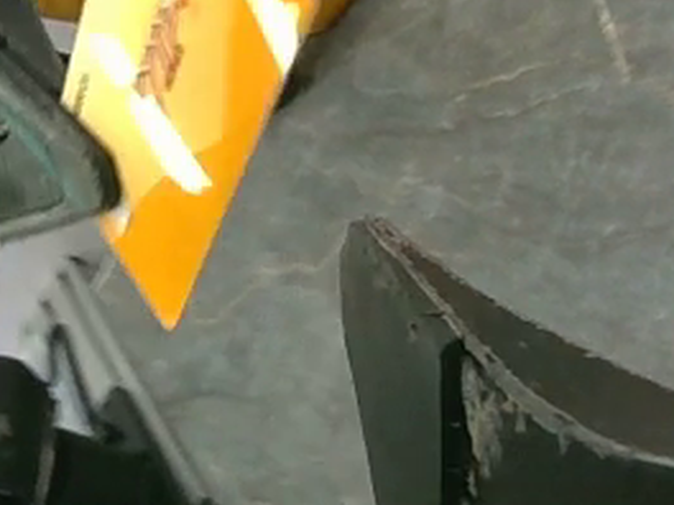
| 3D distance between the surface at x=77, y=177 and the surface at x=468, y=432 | 13.0 cm. |
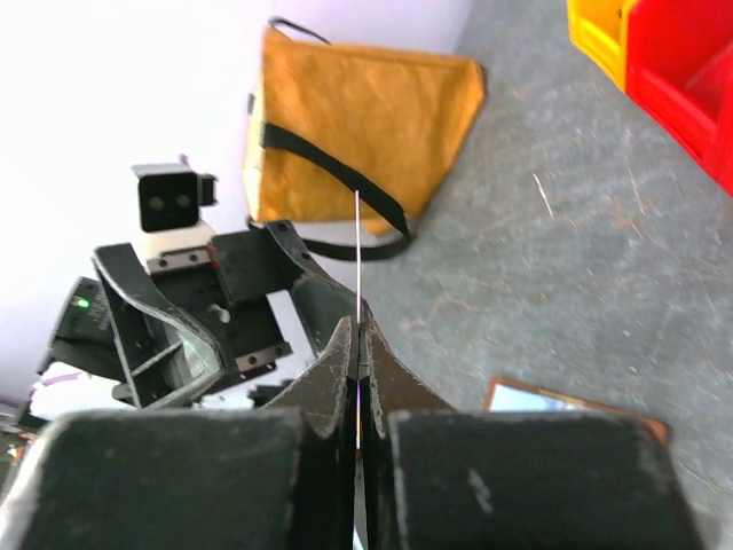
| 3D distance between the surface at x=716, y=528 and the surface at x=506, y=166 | 37.7 cm. |
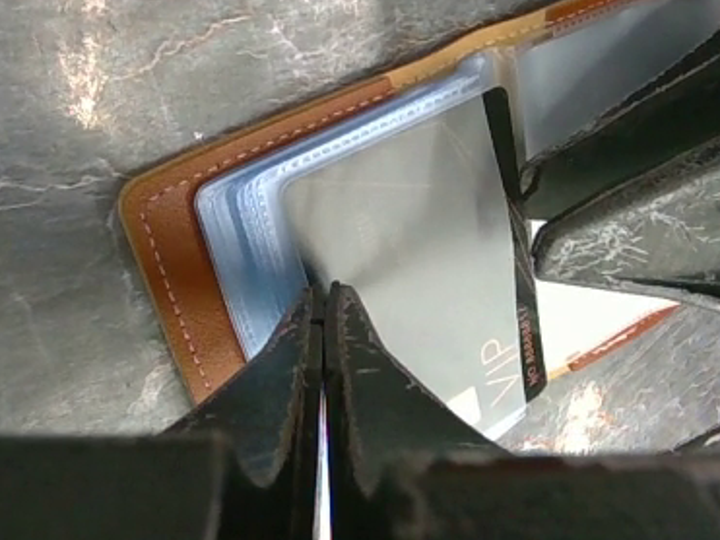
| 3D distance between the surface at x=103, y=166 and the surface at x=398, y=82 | 6.1 cm. |
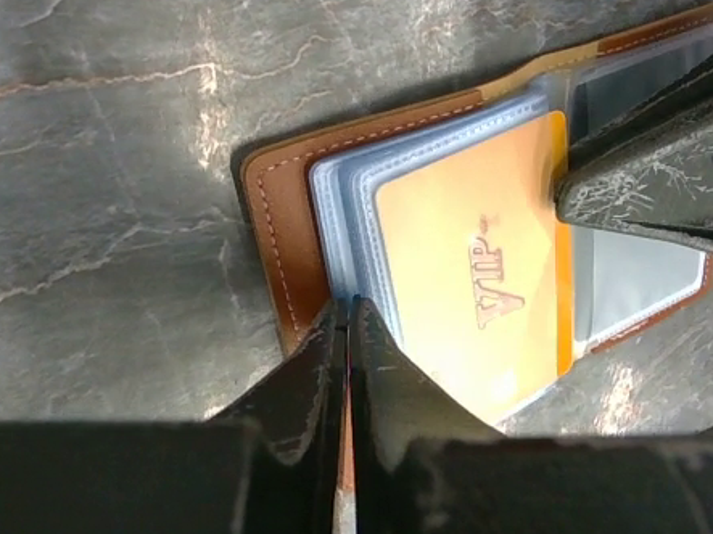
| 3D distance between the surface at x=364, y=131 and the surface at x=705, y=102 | 7.6 cm. |
